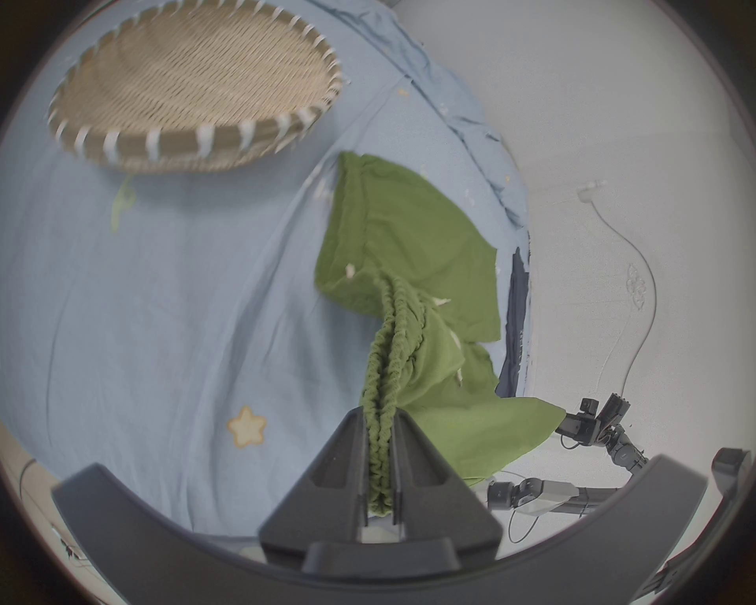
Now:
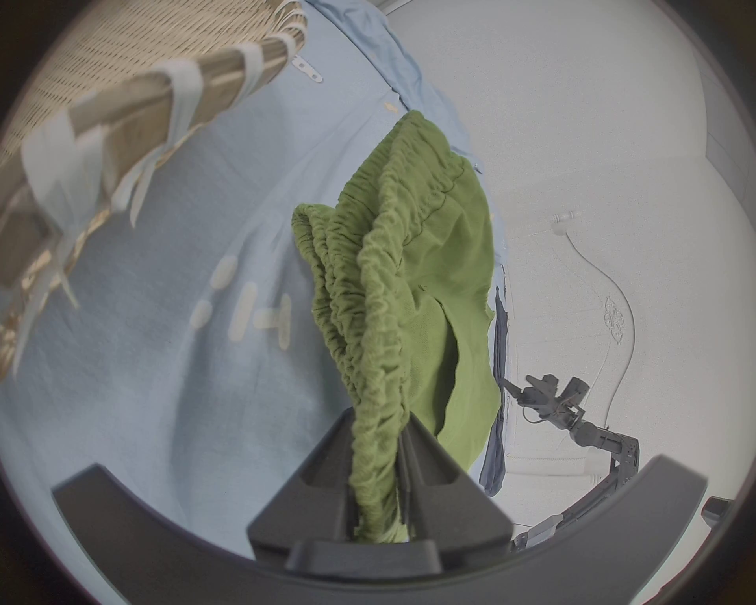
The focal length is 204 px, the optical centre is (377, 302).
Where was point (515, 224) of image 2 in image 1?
[541, 192]
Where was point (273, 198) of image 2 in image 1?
[332, 149]
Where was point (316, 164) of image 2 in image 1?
[351, 135]
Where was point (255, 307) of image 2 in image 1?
[326, 190]
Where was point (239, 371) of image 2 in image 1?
[319, 212]
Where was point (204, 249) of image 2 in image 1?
[306, 165]
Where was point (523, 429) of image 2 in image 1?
[541, 388]
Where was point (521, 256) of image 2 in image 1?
[547, 222]
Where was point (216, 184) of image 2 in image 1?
[308, 142]
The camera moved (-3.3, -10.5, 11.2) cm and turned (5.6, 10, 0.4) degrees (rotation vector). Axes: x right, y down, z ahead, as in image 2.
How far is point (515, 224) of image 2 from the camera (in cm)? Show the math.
Same point in image 1: (541, 192)
Lens distortion: too large to triangulate
Depth by eye ~ 116.4 cm
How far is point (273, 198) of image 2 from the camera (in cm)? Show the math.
Same point in image 1: (332, 149)
Lens distortion: too large to triangulate
Depth by eye ~ 10.0 cm
